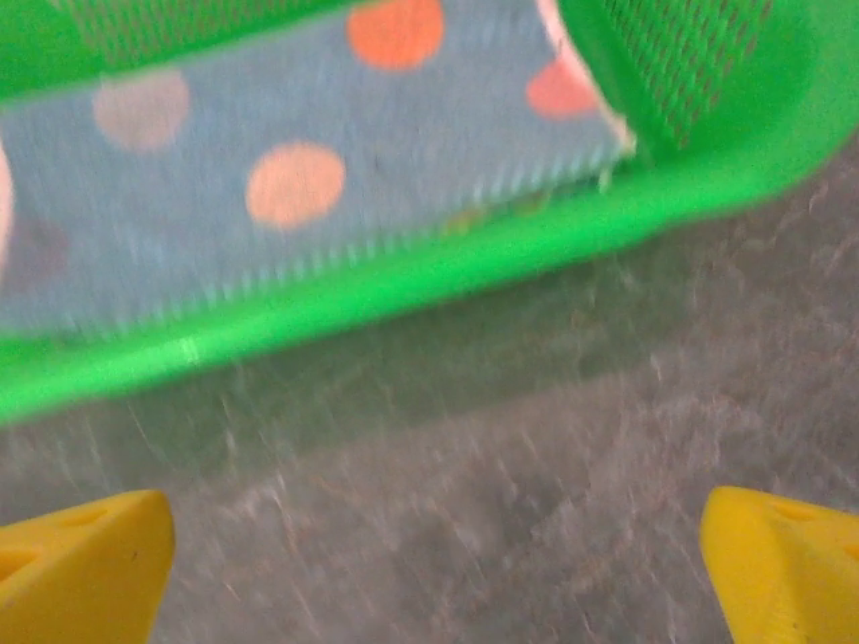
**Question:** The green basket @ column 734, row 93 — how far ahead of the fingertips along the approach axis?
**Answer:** 135 mm

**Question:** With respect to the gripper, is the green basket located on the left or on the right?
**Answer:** Right

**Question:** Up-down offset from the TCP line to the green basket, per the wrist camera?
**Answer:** 63 mm up

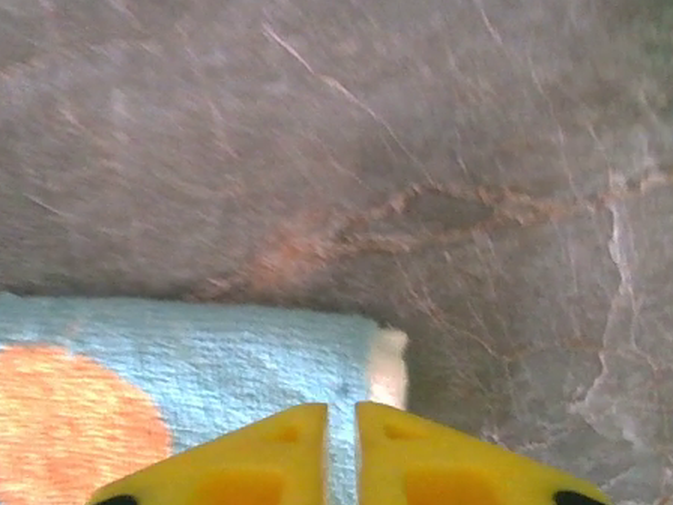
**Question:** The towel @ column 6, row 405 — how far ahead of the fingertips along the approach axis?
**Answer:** 20 mm

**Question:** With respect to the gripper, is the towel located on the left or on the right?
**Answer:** Left

